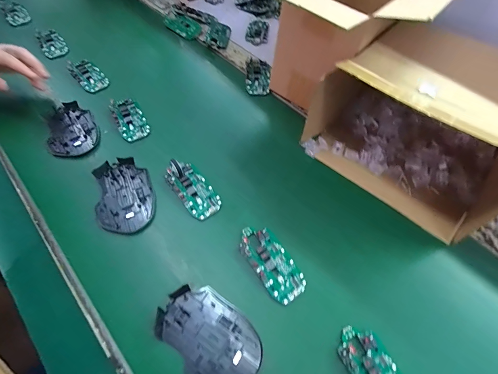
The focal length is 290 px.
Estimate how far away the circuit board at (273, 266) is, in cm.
34.4
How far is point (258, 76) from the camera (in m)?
0.526
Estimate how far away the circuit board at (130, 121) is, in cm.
46.9
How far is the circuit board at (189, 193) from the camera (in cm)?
38.9
